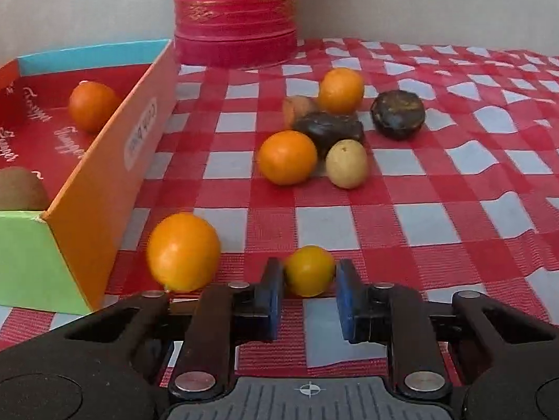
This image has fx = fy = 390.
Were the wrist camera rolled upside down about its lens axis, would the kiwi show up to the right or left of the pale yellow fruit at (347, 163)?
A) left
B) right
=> B
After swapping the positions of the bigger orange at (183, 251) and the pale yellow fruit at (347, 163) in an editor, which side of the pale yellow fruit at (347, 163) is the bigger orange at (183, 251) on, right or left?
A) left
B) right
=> B
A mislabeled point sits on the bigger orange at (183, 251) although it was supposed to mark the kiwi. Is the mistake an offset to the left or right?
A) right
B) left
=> A
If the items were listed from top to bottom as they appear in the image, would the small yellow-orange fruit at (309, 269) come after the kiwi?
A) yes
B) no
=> A
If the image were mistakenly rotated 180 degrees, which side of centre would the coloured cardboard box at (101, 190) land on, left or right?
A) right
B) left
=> A
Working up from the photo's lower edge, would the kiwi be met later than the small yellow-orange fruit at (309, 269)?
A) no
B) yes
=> B
